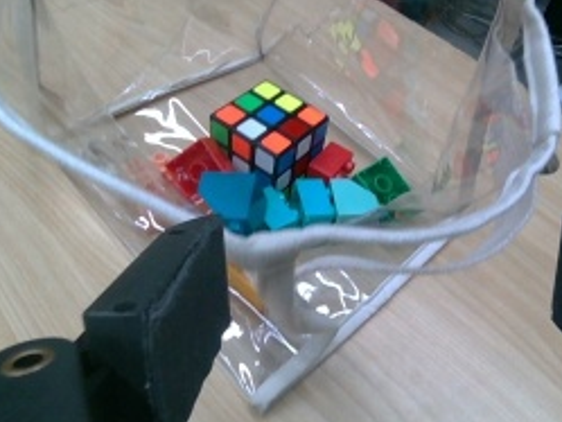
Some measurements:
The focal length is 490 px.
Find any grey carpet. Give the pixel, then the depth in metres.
not in the image
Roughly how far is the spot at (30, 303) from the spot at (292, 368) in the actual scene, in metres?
0.150m
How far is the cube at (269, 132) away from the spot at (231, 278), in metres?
0.093m
